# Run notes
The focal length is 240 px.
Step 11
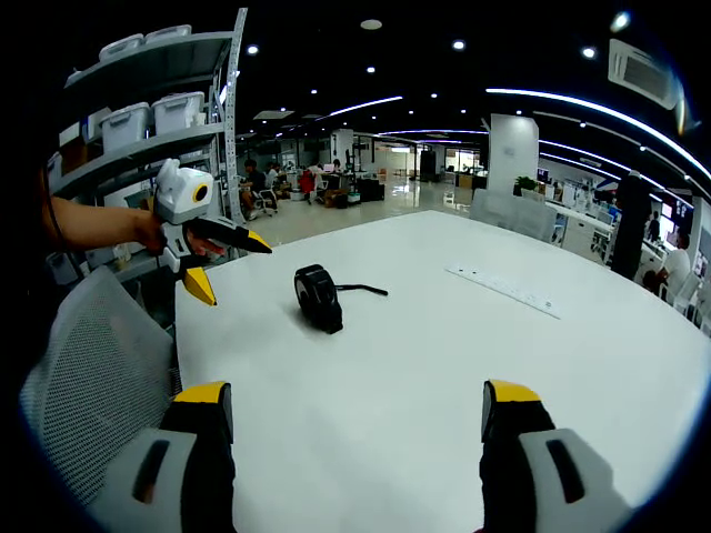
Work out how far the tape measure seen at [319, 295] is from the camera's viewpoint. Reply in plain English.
Roughly 0.35 m.
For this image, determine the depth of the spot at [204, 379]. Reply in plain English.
It's 0.25 m away.
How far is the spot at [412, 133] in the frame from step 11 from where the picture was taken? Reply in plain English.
About 5.47 m from the camera.
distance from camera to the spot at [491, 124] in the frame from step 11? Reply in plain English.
It's 4.32 m away.
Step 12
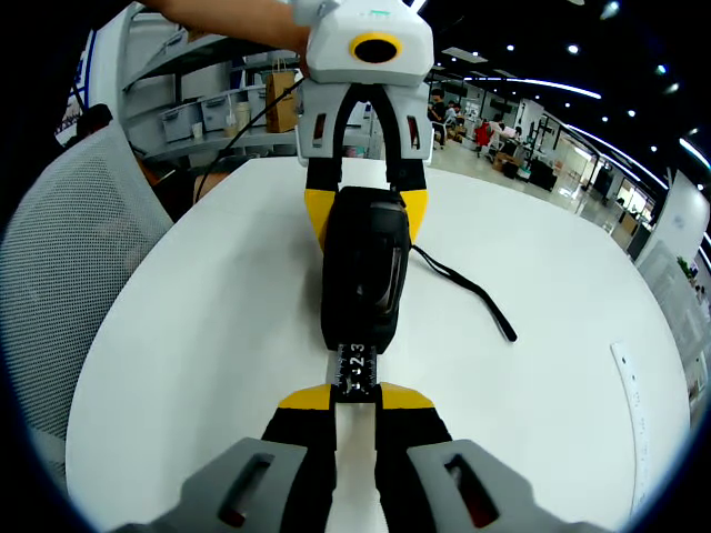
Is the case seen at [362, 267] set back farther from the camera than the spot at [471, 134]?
no
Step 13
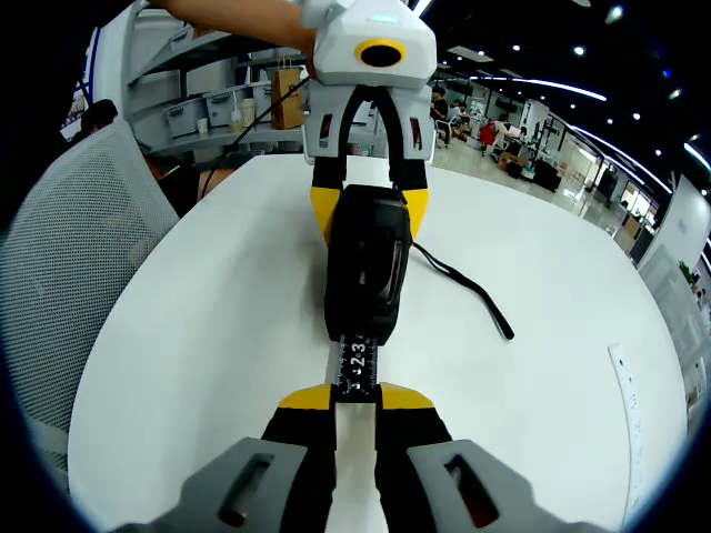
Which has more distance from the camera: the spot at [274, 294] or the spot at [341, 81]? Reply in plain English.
The spot at [274, 294].
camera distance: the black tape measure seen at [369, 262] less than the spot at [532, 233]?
yes
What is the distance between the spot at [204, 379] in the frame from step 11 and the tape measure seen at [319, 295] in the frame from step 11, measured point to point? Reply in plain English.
They're about 0.22 m apart.
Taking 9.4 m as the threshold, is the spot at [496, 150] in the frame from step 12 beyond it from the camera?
no
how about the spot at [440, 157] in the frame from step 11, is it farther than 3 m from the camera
yes
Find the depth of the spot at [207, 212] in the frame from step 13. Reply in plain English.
I'd say 0.27 m.
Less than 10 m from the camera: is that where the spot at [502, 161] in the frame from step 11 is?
yes
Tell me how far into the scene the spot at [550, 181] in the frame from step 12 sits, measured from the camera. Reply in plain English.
Its depth is about 3.44 m.
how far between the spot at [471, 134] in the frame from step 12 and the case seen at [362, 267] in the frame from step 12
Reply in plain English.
It's about 5.72 m.
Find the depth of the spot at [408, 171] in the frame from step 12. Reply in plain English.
Estimated at 0.15 m.
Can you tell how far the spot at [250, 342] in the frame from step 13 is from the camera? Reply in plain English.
Close to 0.15 m.
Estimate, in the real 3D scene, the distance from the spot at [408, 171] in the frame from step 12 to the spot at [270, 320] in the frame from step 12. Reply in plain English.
Best guess: 0.15 m.
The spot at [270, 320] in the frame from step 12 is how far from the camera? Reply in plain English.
Close to 0.16 m.
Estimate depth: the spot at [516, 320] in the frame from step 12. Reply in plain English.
Approximately 0.19 m.
